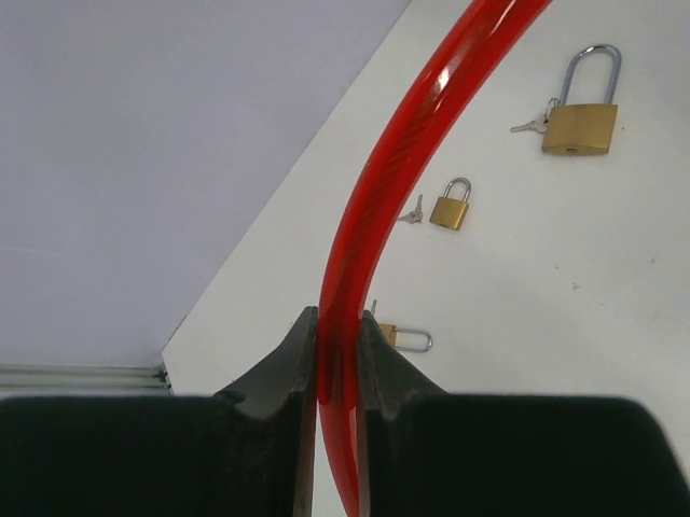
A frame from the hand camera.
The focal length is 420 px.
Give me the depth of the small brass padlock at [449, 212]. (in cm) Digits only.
46

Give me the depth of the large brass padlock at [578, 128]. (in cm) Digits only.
39

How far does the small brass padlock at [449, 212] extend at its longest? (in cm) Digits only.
6

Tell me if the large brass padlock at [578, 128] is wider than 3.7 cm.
yes

